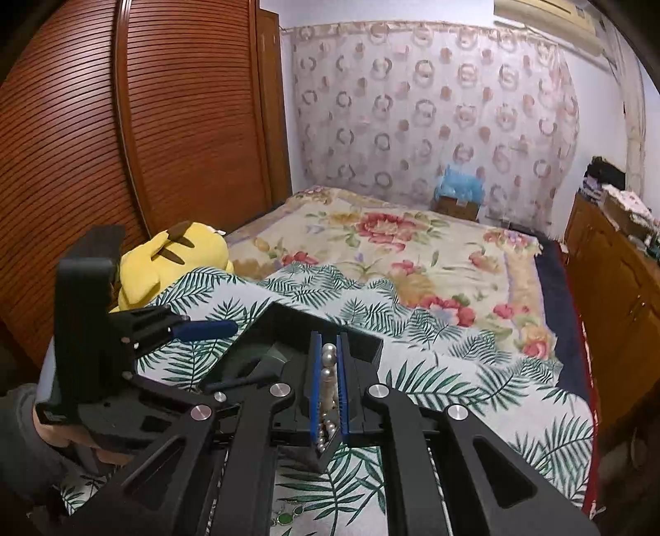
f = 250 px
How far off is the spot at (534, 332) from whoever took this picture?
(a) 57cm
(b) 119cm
(a)
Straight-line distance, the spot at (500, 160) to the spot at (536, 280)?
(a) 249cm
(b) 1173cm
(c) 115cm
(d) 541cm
(c)
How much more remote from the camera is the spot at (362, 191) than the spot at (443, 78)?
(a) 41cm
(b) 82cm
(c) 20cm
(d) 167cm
(b)
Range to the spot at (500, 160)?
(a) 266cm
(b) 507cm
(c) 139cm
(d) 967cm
(c)
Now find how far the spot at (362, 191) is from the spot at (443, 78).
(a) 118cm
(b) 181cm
(a)
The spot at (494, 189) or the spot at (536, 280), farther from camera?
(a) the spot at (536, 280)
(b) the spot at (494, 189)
(b)
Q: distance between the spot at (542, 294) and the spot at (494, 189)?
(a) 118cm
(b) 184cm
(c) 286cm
(a)
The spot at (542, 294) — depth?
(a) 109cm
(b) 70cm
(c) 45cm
(b)
